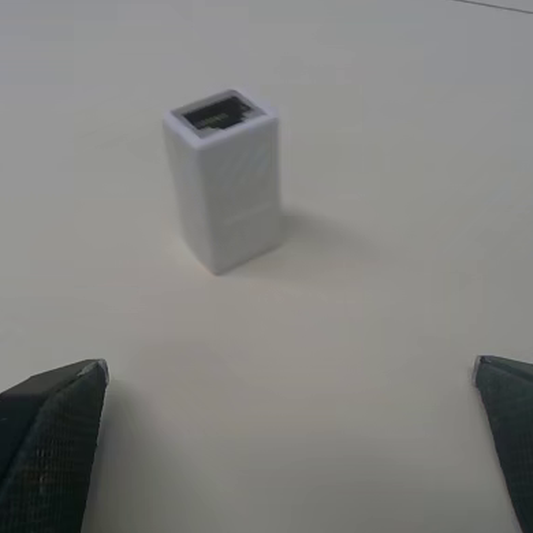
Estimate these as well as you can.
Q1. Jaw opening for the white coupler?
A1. 2.4 centimeters

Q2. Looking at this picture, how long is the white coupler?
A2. 3.7 centimeters

